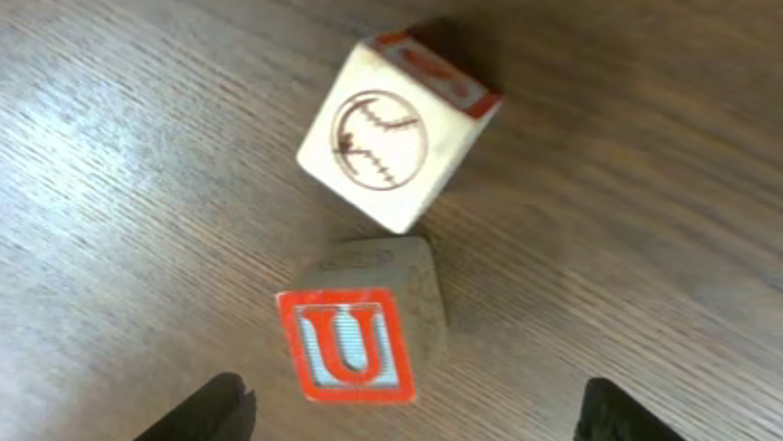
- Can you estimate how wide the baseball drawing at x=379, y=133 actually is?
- 2.0 cm
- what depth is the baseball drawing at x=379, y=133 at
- 12.9 cm
